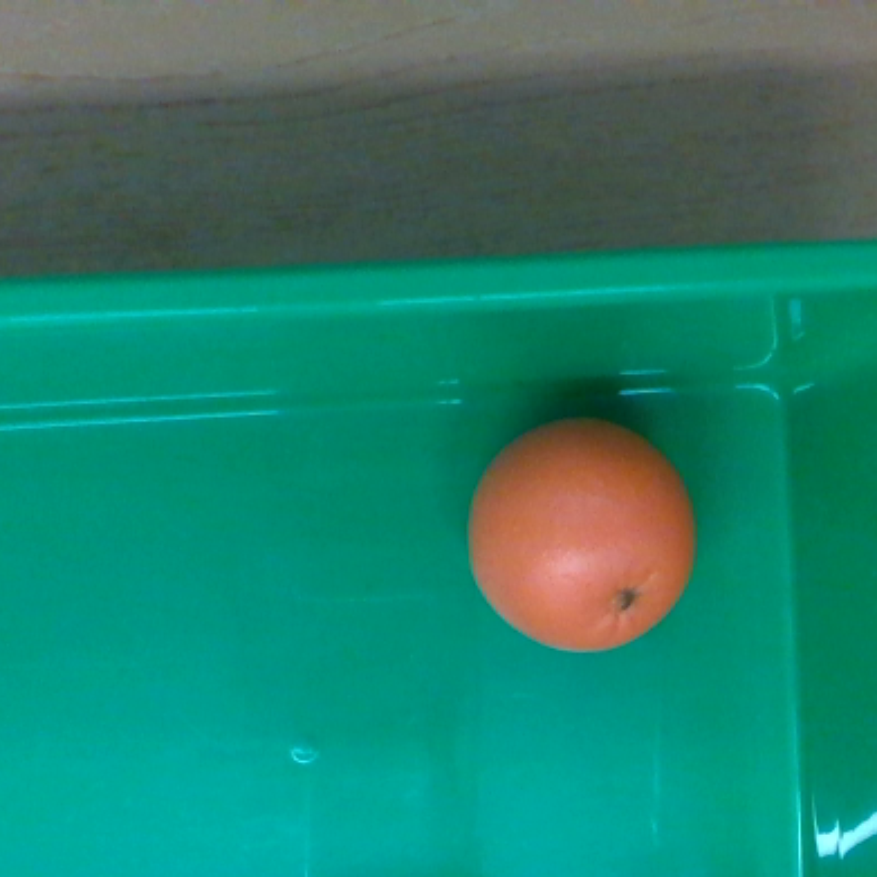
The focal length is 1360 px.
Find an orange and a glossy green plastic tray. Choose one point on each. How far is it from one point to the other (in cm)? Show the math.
Orange: at (584, 525), depth ≈ 39.8 cm
Glossy green plastic tray: at (176, 768), depth ≈ 46.1 cm
Offset in the image plane ≈ 15.5 cm
Depth offset = 46.1 - 39.8 = 6.3 cm
Distance = √(offset in the image plane² + depth offset²) = √(15.5² + 6.3²) = 16.7 cm
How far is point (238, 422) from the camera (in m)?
0.45
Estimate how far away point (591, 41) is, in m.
0.45
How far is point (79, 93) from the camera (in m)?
0.44
